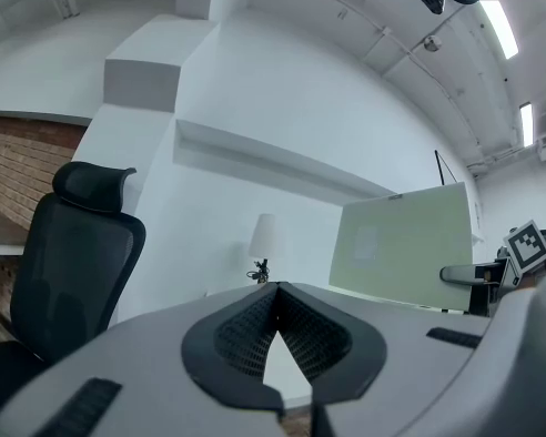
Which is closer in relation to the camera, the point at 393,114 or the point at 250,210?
the point at 250,210

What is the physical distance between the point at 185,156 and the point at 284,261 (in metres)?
0.74

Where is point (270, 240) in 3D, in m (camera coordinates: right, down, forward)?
(-0.011, 0.083, 0.638)

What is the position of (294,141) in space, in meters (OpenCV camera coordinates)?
(0.108, -0.383, 0.773)

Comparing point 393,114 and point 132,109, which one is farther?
point 393,114

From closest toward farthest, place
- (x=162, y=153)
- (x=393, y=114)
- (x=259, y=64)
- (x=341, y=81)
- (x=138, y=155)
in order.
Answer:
(x=138, y=155)
(x=162, y=153)
(x=259, y=64)
(x=341, y=81)
(x=393, y=114)

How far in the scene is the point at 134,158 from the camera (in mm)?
516

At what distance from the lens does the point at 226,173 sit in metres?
0.82

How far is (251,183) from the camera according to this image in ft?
2.81

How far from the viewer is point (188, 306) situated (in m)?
0.08

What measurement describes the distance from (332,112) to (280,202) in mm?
673

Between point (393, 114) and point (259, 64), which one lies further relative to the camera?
point (393, 114)

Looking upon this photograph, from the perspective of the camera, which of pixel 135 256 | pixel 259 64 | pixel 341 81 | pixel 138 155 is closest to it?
pixel 135 256

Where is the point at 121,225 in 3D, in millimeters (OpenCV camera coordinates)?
(-419, 31, 376)

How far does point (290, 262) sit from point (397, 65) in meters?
2.37

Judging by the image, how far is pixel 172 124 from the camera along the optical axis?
606 millimetres

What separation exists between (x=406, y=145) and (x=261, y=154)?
1349 mm

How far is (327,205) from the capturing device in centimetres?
99.3

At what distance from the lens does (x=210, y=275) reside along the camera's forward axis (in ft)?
2.42

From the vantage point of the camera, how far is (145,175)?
0.53 meters

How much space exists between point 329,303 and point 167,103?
33.92 inches

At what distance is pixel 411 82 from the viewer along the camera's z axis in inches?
50.92

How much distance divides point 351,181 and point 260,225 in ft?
2.22
